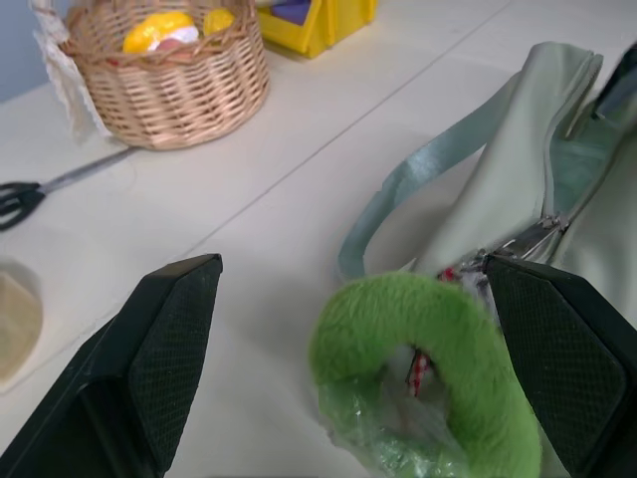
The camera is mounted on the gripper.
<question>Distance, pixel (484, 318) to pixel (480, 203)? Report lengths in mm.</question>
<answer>53 mm</answer>
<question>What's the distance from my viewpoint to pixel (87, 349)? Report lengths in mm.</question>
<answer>62 mm</answer>
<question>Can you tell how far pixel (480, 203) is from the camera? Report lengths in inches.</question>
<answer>5.5 in</answer>
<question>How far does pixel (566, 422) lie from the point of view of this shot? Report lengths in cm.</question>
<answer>6.9 cm</answer>
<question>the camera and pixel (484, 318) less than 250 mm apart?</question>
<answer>yes</answer>
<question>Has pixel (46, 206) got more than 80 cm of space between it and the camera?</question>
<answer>no</answer>
